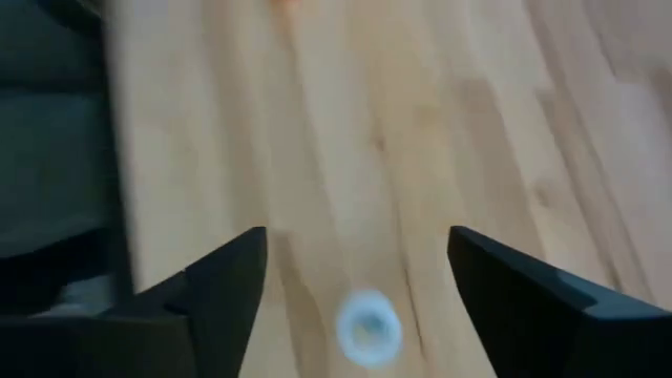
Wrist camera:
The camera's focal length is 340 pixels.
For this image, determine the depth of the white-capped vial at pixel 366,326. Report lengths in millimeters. approximately 225 millimeters
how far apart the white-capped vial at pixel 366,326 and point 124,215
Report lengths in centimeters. approximately 18.7 centimeters
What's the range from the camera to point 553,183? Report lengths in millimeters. approximately 234 millimeters
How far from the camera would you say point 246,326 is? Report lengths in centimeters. approximately 8.6 centimeters
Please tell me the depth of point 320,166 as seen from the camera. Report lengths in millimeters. approximately 244 millimeters
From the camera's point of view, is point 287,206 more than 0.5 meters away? nope
